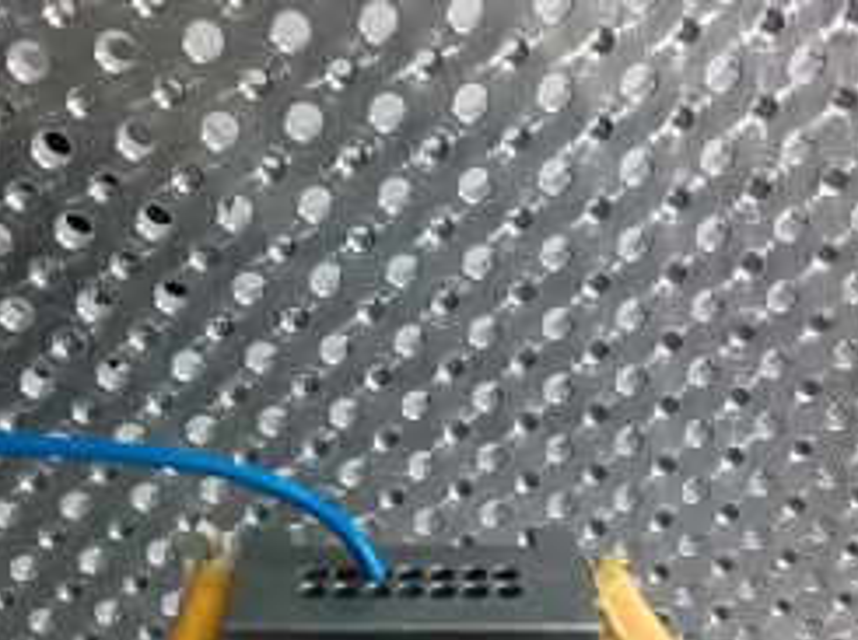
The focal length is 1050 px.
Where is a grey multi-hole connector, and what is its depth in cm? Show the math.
Position in the image: (478, 620)
Edge pixels: (225, 625), (596, 615)
Size in pixels = √((596 − 225)² + (625 − 615)²) = 371 px
True size ≈ 4.3 cm
Depth = focal length × true size / size in pixels = 1050 × 4.3 / 371 = 12.2 cm
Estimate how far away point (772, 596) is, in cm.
33.9
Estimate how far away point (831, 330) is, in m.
0.291
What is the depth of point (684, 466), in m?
0.311
